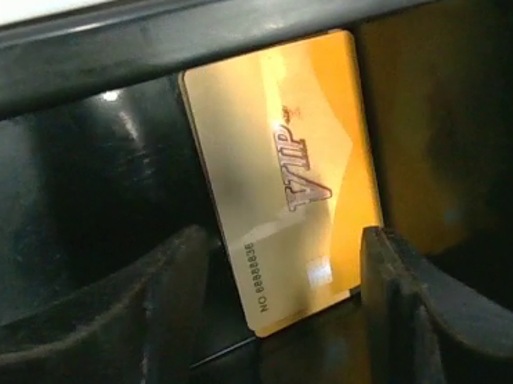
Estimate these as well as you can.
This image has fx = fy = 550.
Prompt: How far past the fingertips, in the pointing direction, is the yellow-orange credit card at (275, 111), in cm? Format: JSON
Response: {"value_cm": 3.5}

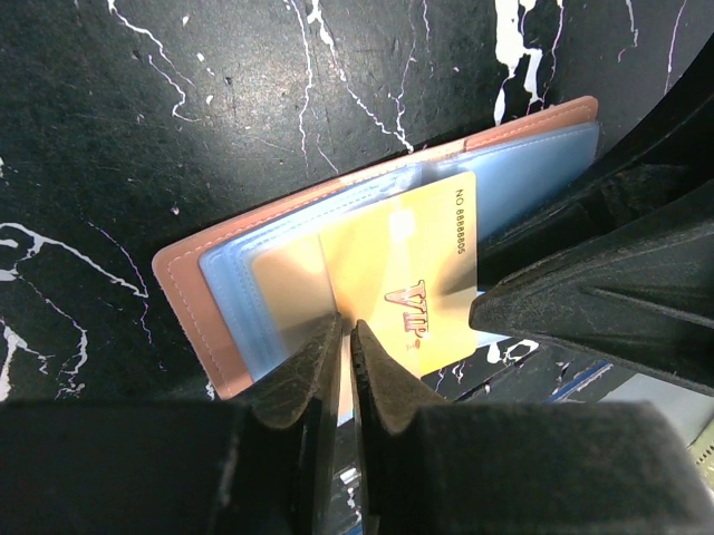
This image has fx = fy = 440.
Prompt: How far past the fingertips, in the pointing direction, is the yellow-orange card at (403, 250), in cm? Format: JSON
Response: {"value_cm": 1.5}

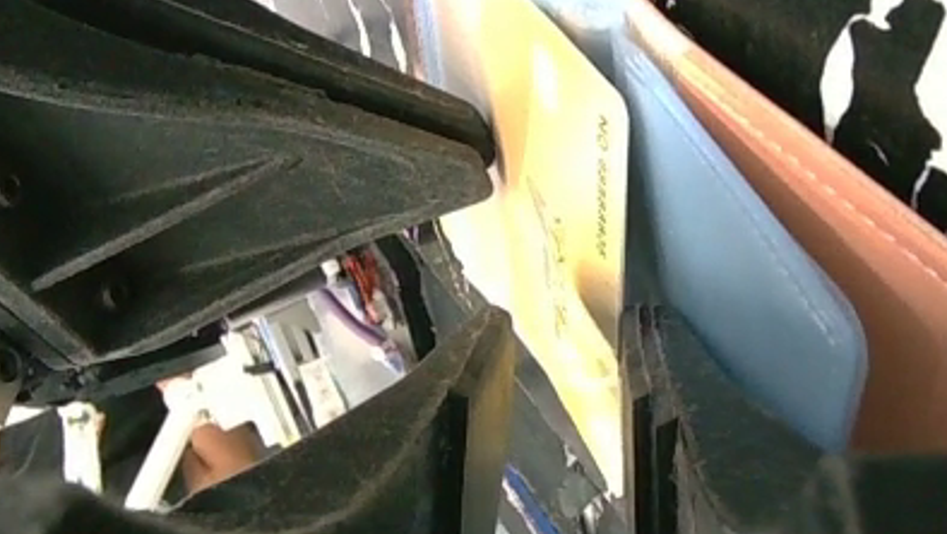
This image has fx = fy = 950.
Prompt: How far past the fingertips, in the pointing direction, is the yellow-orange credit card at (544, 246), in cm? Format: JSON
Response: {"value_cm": 2.1}

